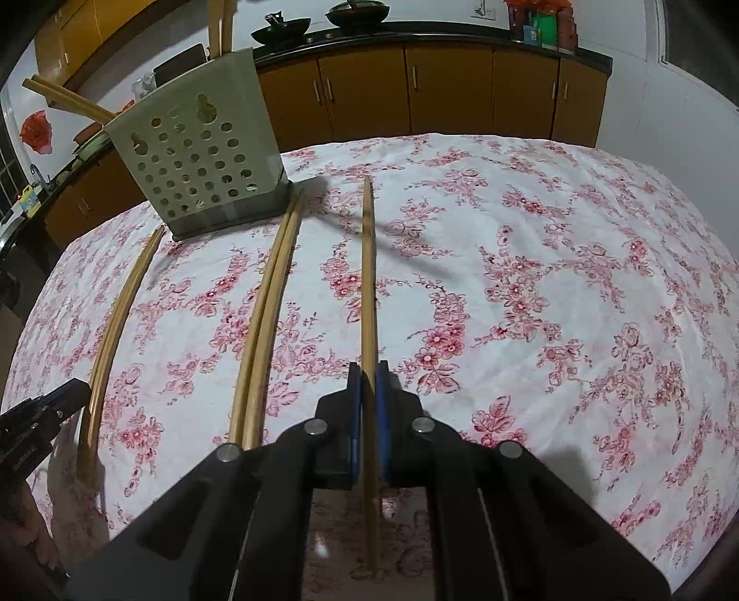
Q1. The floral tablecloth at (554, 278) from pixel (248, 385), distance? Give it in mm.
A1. 193

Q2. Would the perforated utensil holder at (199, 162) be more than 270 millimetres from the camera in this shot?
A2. Nope.

